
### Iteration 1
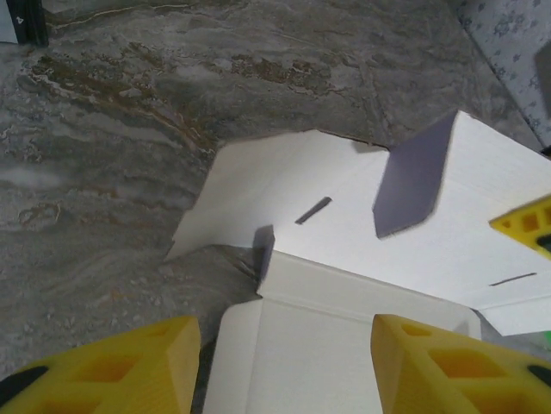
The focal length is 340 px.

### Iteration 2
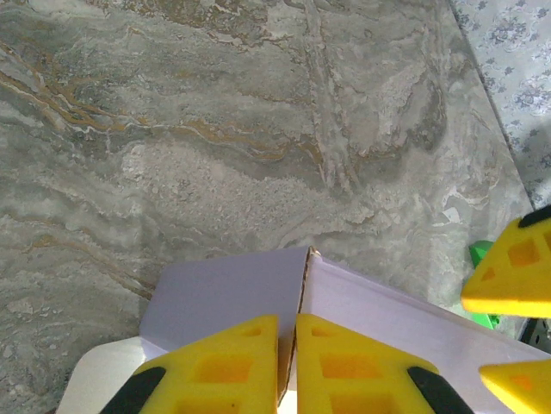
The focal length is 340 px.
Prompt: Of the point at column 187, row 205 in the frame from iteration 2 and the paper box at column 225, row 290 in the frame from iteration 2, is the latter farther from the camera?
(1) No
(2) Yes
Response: 1


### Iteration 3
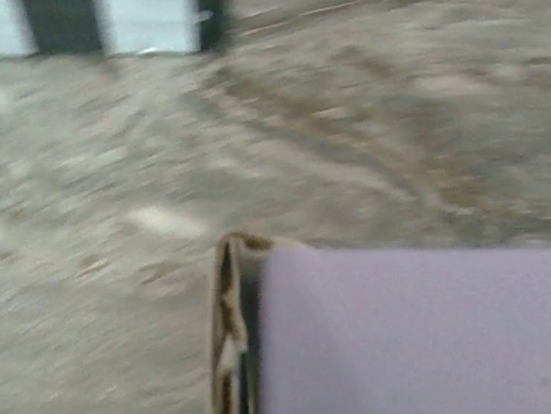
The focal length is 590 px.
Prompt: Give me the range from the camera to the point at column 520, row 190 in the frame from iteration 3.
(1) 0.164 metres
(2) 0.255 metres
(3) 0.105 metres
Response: 2


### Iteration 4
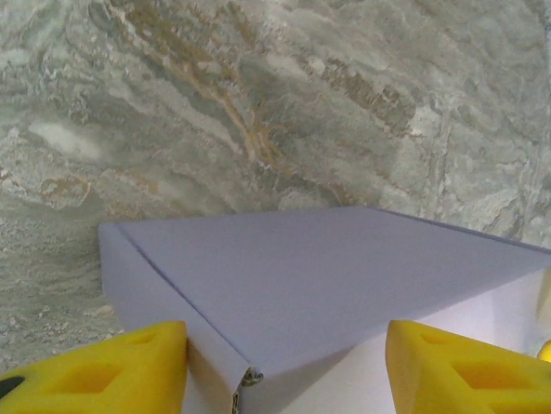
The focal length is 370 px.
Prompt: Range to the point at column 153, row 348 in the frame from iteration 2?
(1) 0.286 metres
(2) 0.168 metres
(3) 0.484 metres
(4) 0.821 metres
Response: 2

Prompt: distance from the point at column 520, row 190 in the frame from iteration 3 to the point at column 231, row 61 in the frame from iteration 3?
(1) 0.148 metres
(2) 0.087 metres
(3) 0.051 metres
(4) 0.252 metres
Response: 1

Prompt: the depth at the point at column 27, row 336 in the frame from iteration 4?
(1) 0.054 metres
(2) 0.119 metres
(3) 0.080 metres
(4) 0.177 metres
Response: 4

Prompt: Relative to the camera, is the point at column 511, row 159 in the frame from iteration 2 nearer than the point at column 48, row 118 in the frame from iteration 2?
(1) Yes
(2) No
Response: 2

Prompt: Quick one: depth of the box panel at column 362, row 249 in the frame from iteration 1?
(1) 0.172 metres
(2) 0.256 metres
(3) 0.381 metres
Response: 2

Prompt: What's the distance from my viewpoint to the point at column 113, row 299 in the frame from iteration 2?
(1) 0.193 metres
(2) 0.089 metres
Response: 1

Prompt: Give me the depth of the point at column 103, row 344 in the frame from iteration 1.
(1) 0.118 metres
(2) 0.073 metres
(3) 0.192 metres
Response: 2

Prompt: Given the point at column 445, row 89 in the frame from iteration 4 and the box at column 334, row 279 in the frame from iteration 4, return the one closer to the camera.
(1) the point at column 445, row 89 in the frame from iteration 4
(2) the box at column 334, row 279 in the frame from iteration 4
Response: 2

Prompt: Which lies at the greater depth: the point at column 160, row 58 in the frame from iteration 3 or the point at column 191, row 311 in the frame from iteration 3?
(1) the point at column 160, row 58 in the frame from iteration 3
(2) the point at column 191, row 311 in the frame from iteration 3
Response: 1

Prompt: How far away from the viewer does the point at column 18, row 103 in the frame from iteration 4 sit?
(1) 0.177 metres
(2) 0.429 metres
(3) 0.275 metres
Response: 1

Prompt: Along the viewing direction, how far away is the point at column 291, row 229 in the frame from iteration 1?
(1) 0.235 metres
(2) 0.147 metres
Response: 1

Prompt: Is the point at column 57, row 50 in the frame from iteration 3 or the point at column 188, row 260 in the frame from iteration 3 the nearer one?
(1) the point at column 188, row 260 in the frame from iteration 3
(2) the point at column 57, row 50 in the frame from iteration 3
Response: 1

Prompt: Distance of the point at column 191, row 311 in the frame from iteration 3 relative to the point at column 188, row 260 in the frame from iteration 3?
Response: 0.023 metres

